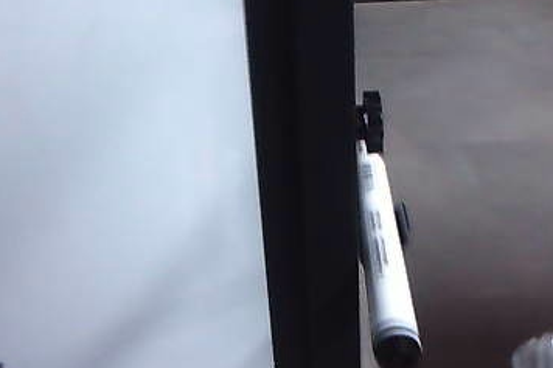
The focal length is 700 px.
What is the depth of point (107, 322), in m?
0.298
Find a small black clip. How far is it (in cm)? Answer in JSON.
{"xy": [368, 120], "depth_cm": 25.6}
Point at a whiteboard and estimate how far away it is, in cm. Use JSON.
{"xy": [25, 38], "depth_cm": 24.4}
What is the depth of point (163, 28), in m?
0.244
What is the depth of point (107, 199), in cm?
27.2
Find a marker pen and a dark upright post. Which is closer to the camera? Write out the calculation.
Marker pen: at (384, 263), depth ≈ 25.7 cm
Dark upright post: at (300, 38), depth ≈ 23.4 cm
Compare the depths: 23.4 < 25.7
Answer: dark upright post
